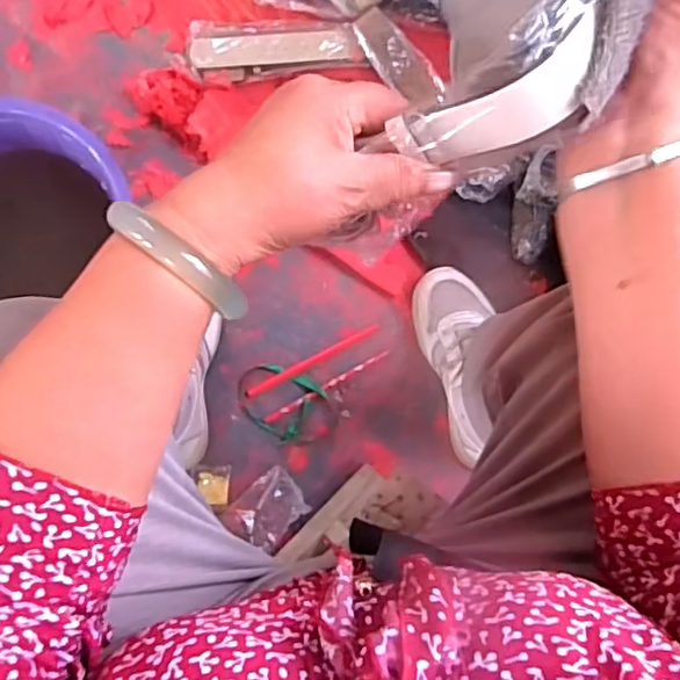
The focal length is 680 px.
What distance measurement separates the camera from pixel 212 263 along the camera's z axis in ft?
0.964

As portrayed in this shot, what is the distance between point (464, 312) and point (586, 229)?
0.465 m

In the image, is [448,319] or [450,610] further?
[448,319]

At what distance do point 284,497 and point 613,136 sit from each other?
0.611 metres

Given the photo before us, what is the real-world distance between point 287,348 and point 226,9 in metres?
0.437

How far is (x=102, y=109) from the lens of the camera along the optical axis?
2.790ft

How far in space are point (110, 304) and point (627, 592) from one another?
0.279m

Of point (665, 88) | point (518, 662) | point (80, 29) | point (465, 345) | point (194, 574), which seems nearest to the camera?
point (518, 662)

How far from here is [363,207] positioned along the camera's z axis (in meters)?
0.307

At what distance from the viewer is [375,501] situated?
563mm

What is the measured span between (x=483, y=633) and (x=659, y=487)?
0.357ft

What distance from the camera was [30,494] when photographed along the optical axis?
28.1cm

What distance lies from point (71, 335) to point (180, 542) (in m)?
0.182

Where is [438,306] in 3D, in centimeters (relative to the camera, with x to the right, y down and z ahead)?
(11.4, -3.9, 79.3)

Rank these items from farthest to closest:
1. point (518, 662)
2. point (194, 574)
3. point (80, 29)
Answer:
point (80, 29)
point (194, 574)
point (518, 662)

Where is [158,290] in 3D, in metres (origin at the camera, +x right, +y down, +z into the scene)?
(-0.077, -0.021, 0.289)

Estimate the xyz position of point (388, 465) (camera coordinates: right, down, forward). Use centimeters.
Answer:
(5.9, 15.4, 83.3)

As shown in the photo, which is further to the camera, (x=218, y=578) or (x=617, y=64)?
(x=218, y=578)

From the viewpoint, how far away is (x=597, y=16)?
0.280 m

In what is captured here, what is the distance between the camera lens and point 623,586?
13.25 inches

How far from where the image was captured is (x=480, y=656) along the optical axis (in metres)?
0.266

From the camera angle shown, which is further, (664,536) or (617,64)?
(664,536)

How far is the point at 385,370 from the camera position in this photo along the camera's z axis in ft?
2.748
